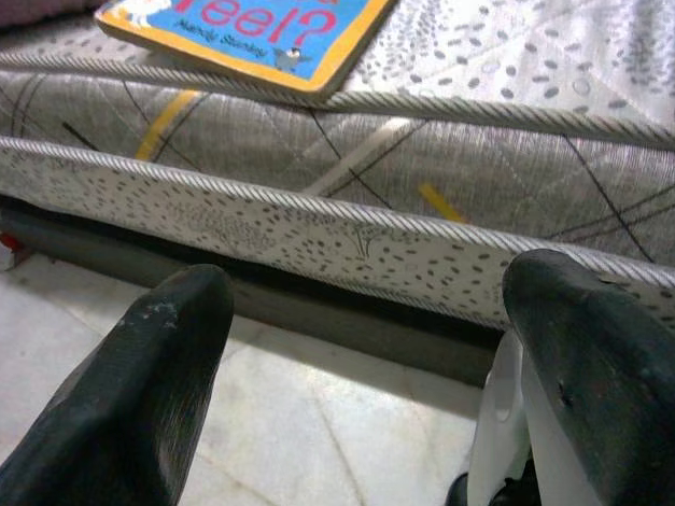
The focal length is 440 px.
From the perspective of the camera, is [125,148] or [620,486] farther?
[125,148]

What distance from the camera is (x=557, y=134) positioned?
213 mm

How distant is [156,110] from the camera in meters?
0.321

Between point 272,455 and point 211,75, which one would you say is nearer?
point 211,75

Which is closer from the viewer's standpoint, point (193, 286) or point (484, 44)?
point (193, 286)

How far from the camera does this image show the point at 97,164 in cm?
38.0

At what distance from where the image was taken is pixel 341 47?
0.277 metres

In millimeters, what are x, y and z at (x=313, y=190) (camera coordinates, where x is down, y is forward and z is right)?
(-42, 297, -16)

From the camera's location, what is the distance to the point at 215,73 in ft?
0.972

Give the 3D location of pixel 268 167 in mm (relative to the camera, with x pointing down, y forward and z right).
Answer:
(-59, 303, -48)

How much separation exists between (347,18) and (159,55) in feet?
0.471

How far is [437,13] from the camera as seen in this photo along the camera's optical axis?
27.5cm

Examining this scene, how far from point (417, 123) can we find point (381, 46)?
0.069m

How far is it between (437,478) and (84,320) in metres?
0.591

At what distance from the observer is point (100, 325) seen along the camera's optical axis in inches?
27.73

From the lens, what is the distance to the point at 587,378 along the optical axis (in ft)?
0.222

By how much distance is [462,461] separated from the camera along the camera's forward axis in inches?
20.27

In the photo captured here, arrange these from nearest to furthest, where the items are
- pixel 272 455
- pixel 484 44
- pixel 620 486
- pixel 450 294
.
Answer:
pixel 620 486, pixel 484 44, pixel 450 294, pixel 272 455

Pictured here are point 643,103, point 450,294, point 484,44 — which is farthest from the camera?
point 450,294

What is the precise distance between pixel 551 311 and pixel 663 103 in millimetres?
185

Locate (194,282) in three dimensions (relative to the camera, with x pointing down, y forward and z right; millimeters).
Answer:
(6, 83, -27)

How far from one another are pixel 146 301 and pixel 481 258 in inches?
9.71

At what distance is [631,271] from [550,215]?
54mm
